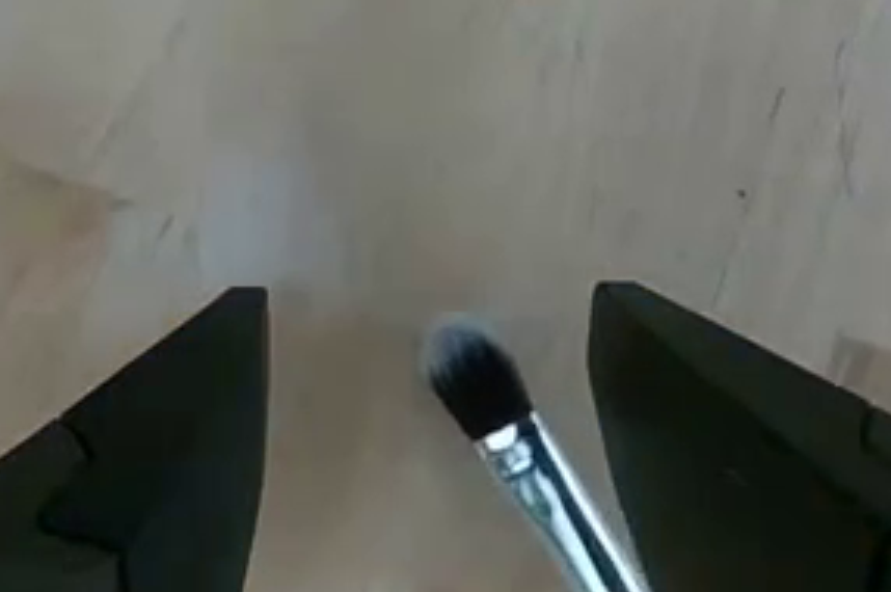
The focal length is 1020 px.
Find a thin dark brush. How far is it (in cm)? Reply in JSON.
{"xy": [468, 366], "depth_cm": 12.1}
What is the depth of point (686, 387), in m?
0.083
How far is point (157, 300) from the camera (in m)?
0.125
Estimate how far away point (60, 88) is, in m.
0.128
